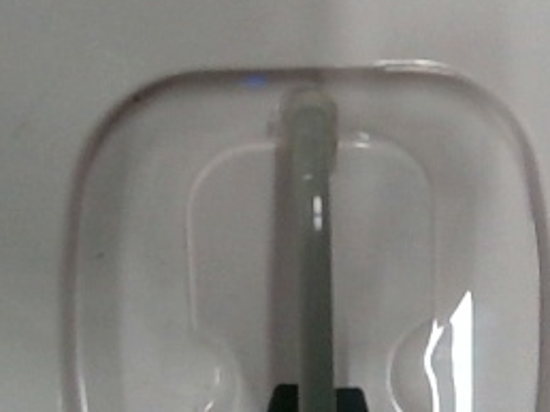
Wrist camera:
Operator: Please compute the straight-line distance between the upright grey handle at (308, 250) and point (484, 122). Measure in centimeters. A rough figure will do.
Robot: approximately 4 cm
Operator: Find the depth of the upright grey handle at (308, 250). Measure in centimeters. A rough figure will do.
Robot: approximately 16 cm
Operator: Estimate how far from the lens point (502, 378) is. Measure in centimeters. A rough figure will do.
Robot: approximately 16 cm
Operator: What's the range from the camera to point (491, 391) in centimeters? A rough figure will do.
Robot: approximately 16 cm
Operator: Point (484, 122) is how far from the camera in centimeters? A rough figure will do.
Robot: approximately 15 cm
Operator: what is distance of point (175, 374) to the camera
Measure in centimeters. A rough figure will do.
Robot: approximately 17 cm
